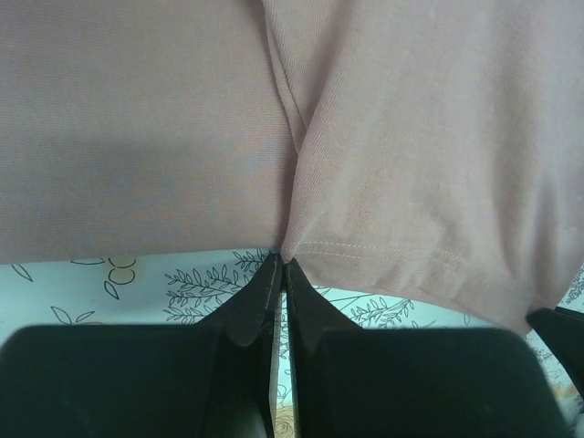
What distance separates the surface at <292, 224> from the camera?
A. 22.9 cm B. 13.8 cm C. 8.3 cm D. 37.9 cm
B. 13.8 cm
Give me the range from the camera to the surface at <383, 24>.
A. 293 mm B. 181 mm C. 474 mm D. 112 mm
D. 112 mm
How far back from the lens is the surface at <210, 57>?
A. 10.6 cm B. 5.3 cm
A. 10.6 cm
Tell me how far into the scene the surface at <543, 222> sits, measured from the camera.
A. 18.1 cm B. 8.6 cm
A. 18.1 cm
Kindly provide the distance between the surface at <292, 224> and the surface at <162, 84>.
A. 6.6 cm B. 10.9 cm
A. 6.6 cm
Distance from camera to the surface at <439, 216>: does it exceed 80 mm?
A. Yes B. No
A. Yes
